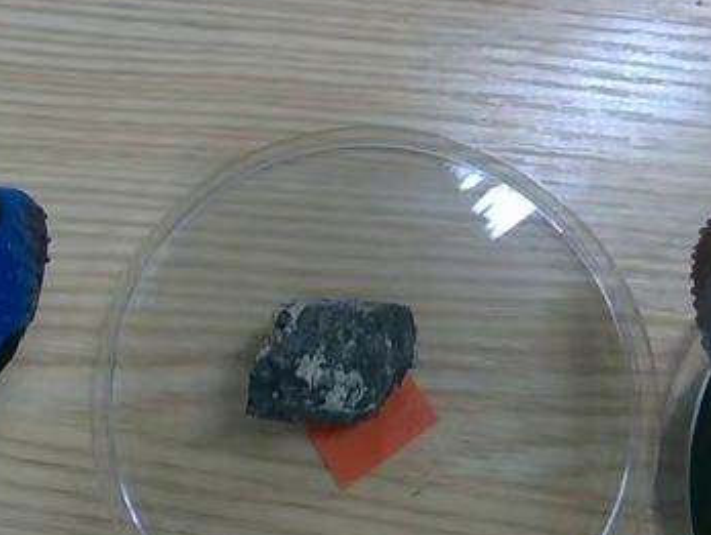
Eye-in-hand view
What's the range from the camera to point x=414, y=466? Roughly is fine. 142 mm
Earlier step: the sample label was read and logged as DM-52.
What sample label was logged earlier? DM-52
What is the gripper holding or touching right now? The gripper does not appear to be holding or touching anything.
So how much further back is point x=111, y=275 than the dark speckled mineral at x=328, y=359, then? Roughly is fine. 22 mm
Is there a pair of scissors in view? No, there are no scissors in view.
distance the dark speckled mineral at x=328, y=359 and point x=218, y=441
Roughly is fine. 32 mm
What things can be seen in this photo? A dark rock with pale patches, an orange-red square, a clear round dish, a wood-grain surface, and partly visible blue and dark objects at the edges.
